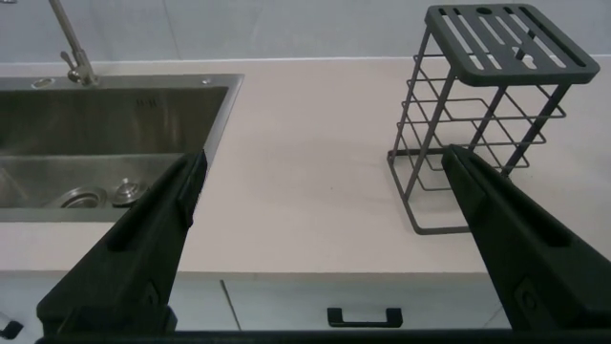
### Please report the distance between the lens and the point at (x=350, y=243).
0.354 m

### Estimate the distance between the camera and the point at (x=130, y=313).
0.070 m

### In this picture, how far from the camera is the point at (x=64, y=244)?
0.355 m

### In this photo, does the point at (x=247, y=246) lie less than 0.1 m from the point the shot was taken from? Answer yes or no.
no

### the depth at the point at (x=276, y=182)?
0.428 m

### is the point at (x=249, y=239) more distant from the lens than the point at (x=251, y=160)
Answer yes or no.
no

